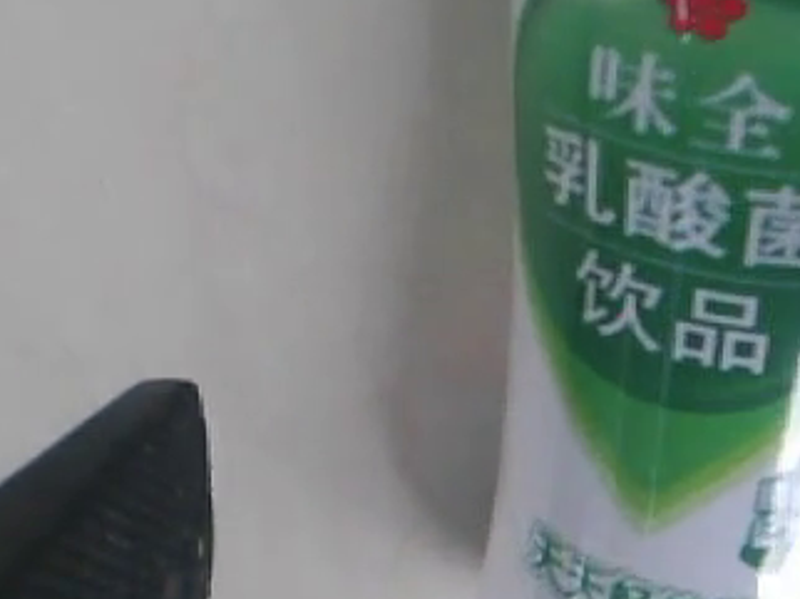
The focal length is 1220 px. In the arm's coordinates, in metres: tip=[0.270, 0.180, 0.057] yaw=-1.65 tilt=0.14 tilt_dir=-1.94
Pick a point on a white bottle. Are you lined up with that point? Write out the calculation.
White bottle: pixel (739, 229)
Where the gripper would land: (534, 307)
Error right in the image: about 0.020 m
Error up in the image: about 0.017 m
Image right, in the arm's axes = (cos(yaw), sin(yaw)) = (cos(-1.65), sin(-1.65)) = (-0.079, -0.997)
Image up, in the arm's axes = (-sin(yaw), cos(yaw)) = (0.997, -0.079)
Move = error right * image right + error up * image up = 0.020 * (-0.079, -0.997) + 0.017 * (0.997, -0.079) = (0.015, -0.021) m
Target = tip + move = (0.270, 0.180) + (0.015, -0.021) = (0.285, 0.159) m
Distance to move = sqrt(0.015^2 + (-0.021)^2) = 0.026 m
Lined up (within 0.02 m)? 0.026 >= 0.02, so no
